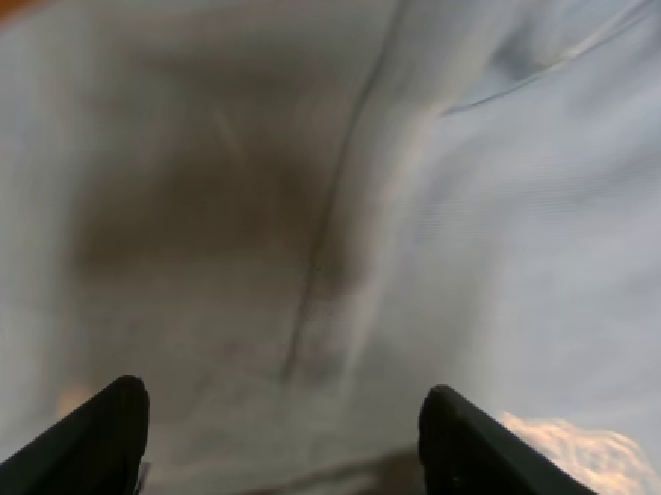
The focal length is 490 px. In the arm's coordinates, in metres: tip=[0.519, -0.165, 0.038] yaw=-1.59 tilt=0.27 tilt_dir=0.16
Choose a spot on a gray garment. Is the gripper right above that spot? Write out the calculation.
Gray garment: at (65, 227)
Where the gripper would land: (292, 326)
Gap right in the image ≈ -0.061 m
Gap up in the image ≈ 0.026 m
Image right, in the arm's axes = (cos(yaw), sin(yaw)) = (cos(-1.59), sin(-1.59)) = (-0.019, -1.000)
Image up, in the arm's axes = (-sin(yaw), cos(yaw)) = (1.000, -0.019)
Move = gap right × image right + gap up × image up = -0.061 × (-0.019, -1.000) + 0.026 × (1.000, -0.019) = (0.027, 0.061) m
Goal = tip + move = (0.519, -0.165) + (0.027, 0.061) = (0.546, -0.104) m
Length of the move = √(0.027² + 0.061²) = 0.067 m
Lined up (within 0.02 m)? 0.067 ≥ 0.02, so no
